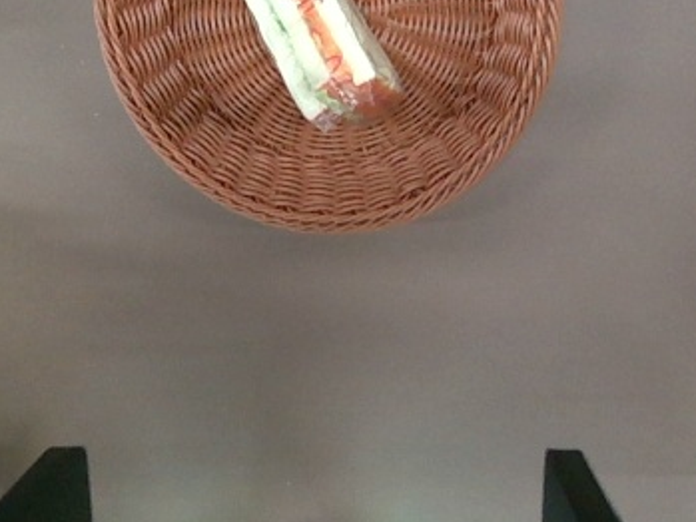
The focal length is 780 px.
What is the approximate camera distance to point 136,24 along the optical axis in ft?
1.645

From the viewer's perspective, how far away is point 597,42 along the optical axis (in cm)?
52.8

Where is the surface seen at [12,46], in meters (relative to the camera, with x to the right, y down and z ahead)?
(-0.238, -0.153, 0.550)

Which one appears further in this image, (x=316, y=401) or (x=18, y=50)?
(x=316, y=401)

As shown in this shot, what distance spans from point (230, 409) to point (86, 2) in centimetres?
34.3

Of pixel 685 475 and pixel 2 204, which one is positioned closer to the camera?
pixel 2 204

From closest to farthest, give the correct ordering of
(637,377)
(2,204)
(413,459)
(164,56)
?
1. (164,56)
2. (2,204)
3. (637,377)
4. (413,459)

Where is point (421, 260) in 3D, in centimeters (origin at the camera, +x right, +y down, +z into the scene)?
(5.8, -0.1, 60.4)

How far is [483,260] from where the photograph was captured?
60.1cm

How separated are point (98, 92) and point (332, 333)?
0.844 feet

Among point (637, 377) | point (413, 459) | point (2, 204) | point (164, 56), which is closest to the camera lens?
point (164, 56)

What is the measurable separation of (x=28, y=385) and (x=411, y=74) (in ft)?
1.356

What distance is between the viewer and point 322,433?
2.215 ft

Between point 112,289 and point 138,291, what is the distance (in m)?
0.021

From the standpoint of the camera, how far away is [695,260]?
1.946ft

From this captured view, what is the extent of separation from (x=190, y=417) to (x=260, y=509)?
112 mm

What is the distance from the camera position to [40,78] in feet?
1.832

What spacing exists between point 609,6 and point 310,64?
9.08 inches

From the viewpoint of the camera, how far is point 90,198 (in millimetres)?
595

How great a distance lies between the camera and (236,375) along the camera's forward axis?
655mm

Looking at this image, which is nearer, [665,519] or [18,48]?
[18,48]

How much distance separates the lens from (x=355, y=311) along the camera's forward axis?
0.625 meters

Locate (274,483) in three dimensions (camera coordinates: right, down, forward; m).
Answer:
(-0.065, 0.196, 0.699)
